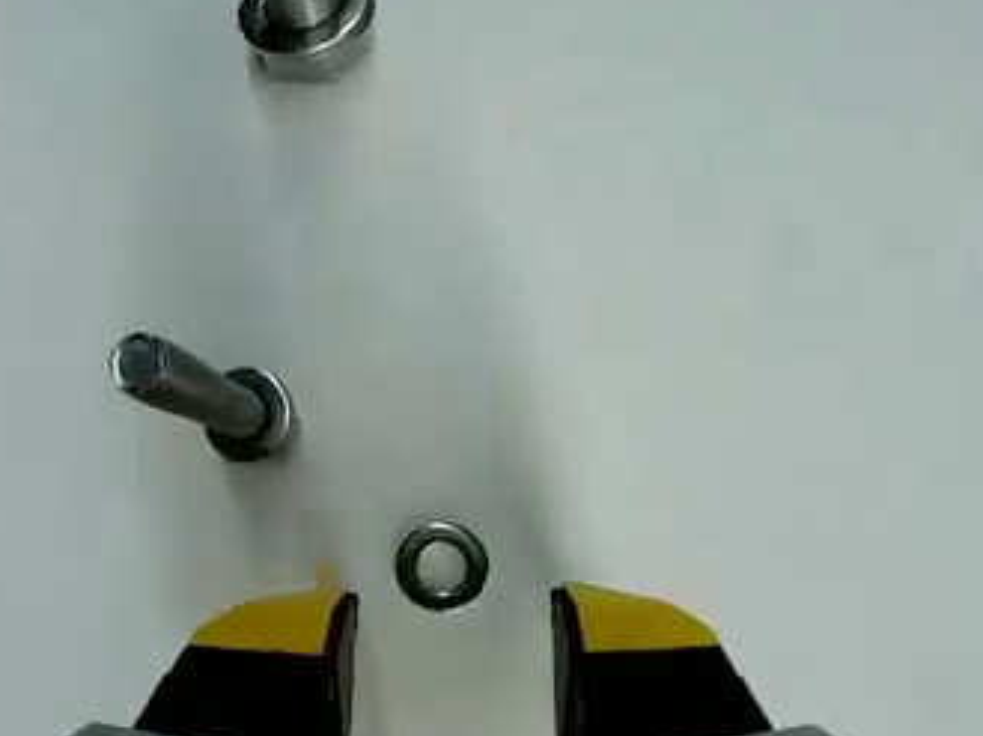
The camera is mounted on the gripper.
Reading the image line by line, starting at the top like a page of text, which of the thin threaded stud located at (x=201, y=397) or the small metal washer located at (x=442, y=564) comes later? the small metal washer
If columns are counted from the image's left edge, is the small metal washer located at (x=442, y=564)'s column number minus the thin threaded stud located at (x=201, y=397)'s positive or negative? positive
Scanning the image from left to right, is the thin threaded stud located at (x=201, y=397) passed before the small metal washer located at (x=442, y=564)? yes
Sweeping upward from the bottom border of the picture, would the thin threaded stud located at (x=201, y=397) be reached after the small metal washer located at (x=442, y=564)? yes
